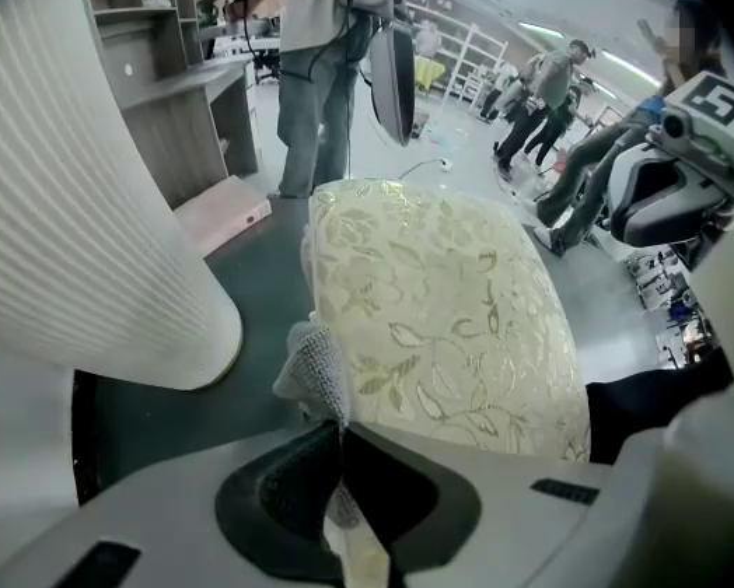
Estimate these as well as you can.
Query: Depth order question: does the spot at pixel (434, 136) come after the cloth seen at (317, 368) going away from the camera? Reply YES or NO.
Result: YES
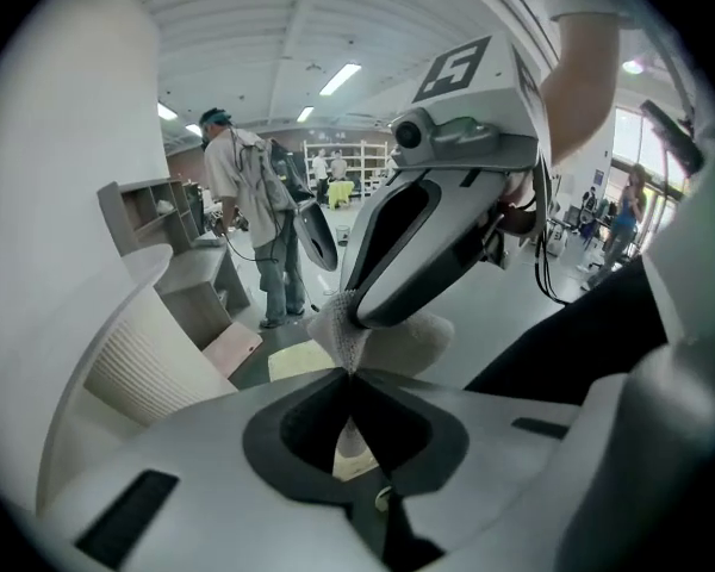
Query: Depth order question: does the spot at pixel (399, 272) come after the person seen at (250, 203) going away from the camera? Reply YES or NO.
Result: NO
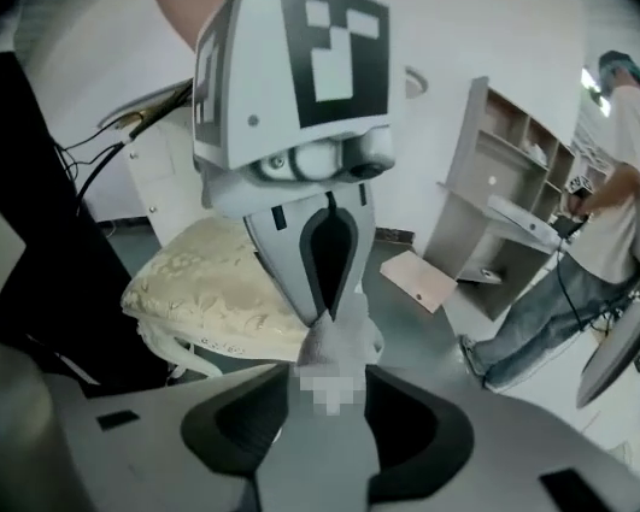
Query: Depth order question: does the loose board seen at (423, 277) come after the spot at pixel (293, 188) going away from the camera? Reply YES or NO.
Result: YES
